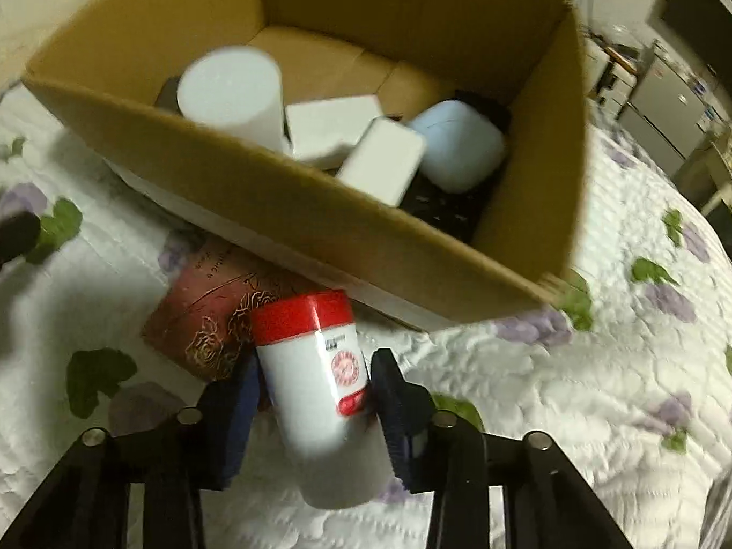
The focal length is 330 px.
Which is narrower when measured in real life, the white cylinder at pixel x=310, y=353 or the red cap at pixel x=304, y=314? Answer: red cap
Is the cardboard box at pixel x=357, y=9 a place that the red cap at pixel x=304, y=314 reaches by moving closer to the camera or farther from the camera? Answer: farther
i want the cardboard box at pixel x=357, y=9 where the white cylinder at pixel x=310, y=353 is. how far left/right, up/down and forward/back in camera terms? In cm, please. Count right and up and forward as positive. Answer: -3.1, -21.0, -8.3
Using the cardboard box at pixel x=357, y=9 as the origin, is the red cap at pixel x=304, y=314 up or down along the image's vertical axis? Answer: down
